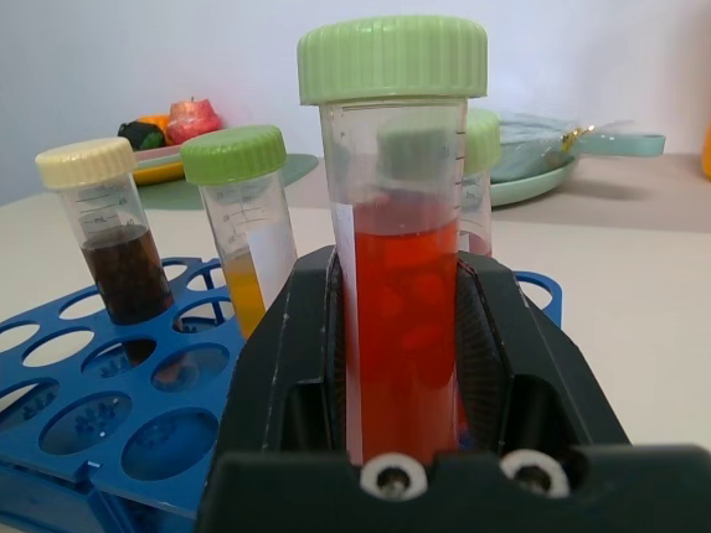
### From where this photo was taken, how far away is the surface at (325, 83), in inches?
Roughly 3 in.

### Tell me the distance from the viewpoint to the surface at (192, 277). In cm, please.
Roughly 23 cm.

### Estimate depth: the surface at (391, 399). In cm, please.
Roughly 10 cm.

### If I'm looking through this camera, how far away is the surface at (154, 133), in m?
Roughly 0.66 m.

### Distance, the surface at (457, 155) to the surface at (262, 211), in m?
Roughly 0.08 m.

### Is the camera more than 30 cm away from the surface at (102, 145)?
Nope.

